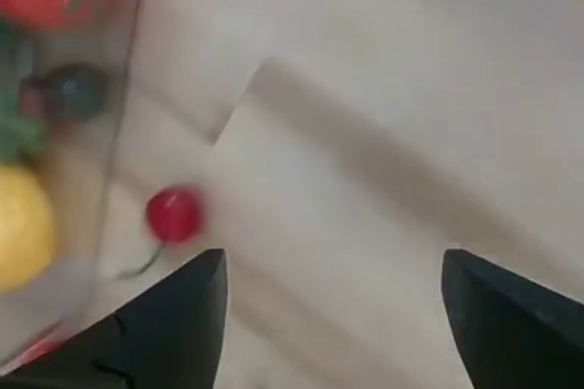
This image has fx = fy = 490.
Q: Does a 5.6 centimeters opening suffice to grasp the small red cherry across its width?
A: yes
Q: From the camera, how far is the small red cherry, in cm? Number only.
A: 19.3
